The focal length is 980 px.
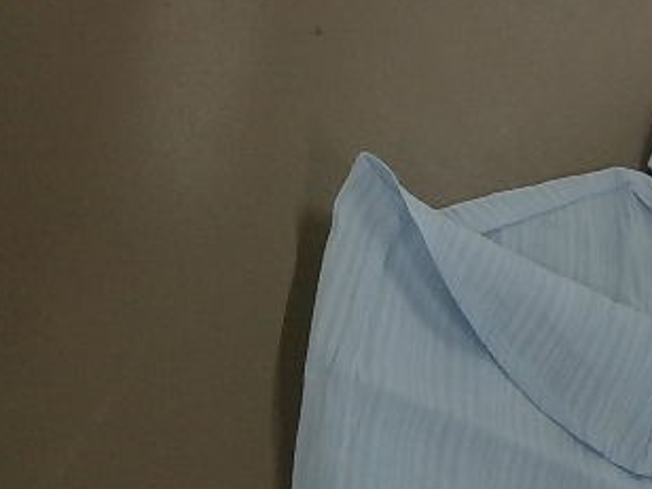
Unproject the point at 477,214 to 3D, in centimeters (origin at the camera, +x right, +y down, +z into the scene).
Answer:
(6.2, -1.2, 40.3)

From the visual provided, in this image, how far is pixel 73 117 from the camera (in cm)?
35.3

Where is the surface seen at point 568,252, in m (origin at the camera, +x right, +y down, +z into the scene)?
(0.103, 0.004, 0.413)

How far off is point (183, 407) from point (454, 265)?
11.4 cm

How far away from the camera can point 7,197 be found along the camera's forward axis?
0.334 m

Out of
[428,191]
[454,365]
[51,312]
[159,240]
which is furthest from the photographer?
[428,191]

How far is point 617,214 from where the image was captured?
16.91 inches

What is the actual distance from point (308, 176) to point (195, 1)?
81 mm

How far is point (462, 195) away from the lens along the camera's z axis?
0.403 meters

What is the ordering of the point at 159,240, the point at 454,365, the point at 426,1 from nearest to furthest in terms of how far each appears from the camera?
the point at 159,240, the point at 454,365, the point at 426,1

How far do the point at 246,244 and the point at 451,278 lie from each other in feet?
0.258

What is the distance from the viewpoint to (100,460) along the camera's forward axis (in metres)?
0.315

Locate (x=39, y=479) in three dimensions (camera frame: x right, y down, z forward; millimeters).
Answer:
(-85, 70, 307)

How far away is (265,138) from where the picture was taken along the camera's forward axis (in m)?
0.377

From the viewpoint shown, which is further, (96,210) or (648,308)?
(648,308)

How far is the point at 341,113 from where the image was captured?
1.296ft

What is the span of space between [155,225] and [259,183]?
0.043 meters

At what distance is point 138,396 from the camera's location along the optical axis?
326 mm

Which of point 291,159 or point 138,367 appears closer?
point 138,367

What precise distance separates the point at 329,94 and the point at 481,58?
0.080 m

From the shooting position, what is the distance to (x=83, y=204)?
0.343 metres

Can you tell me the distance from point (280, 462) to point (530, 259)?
5.42 inches
